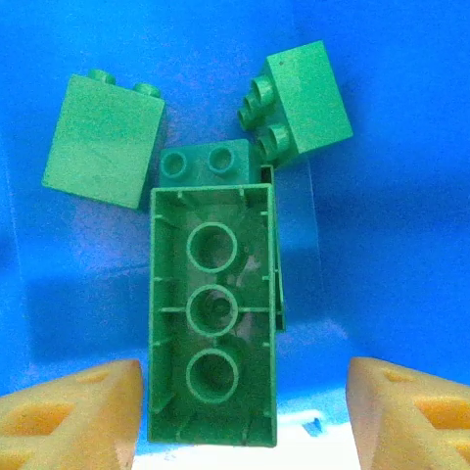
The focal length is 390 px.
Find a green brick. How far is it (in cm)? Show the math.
Position in the image: (211, 382)
Endpoints: (211, 186), (211, 443)
Span in the image = 443 - 186 = 257 px
Physical span: about 6.2 cm
Depth = focal length * physical span / span in the image = 390 * 6.2 / 257 = 9.4 cm
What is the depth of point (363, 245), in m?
0.133
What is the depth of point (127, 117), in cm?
12.7
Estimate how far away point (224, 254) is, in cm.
10.5
